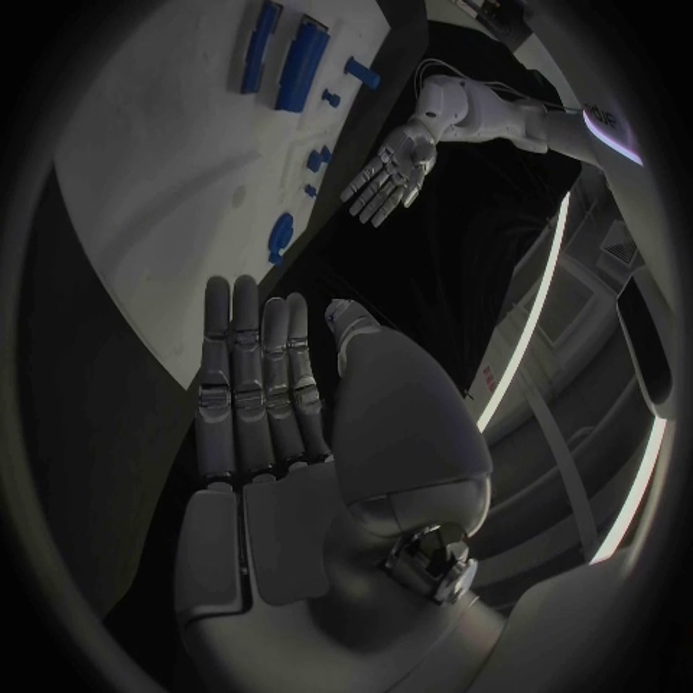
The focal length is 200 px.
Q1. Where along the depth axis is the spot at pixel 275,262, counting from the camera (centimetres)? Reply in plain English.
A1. The distance from the camera to the spot at pixel 275,262 is 31.2 centimeters.

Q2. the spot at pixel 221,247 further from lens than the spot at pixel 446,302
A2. No.

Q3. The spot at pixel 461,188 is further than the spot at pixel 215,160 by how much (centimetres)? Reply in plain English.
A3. The extra depth of the spot at pixel 461,188 over the spot at pixel 215,160 is 62.5 centimeters.

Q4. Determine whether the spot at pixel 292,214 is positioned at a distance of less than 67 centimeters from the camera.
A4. Yes.

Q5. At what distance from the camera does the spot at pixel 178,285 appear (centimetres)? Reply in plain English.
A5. The distance between the lens and the spot at pixel 178,285 is 10.9 centimeters.

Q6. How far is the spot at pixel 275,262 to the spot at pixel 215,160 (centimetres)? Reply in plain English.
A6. Between the spot at pixel 275,262 and the spot at pixel 215,160, the distance is 21.9 centimeters.

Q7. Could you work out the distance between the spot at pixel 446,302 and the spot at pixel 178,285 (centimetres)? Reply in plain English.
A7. Between the spot at pixel 446,302 and the spot at pixel 178,285, the distance is 107.3 centimeters.

